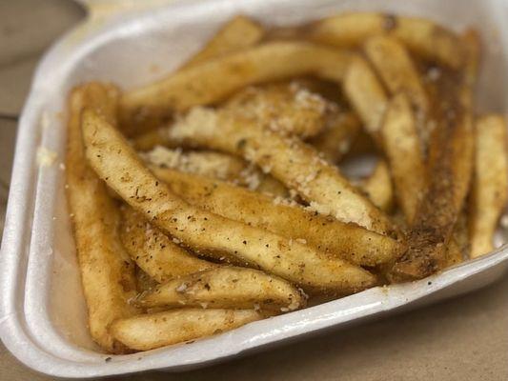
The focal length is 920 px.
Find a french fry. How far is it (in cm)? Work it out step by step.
Position in the image: (208, 222)
Edge pixels: (88, 153), (354, 290)
Span in pixels = sqrt((354 - 88)^2 + (290 - 153)^2) = 299 px
Real span ≈ 8.3 cm
Depth = focal length * real span / span in pixels = 920 * 8.3 / 299 = 25.5 cm
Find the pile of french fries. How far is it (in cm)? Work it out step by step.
Position in the image: (275, 181)
Edge pixels: (77, 242), (500, 116)
Span in pixels = sqrt((500 - 77)^2 + (242 - 116)^2) = 441 px
Real span ≈ 13.6 cm
Depth = focal length * real span / span in pixels = 920 * 13.6 / 441 = 28.4 cm
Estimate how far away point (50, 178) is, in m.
0.291
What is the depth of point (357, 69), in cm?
32.1
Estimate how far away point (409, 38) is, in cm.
33.5
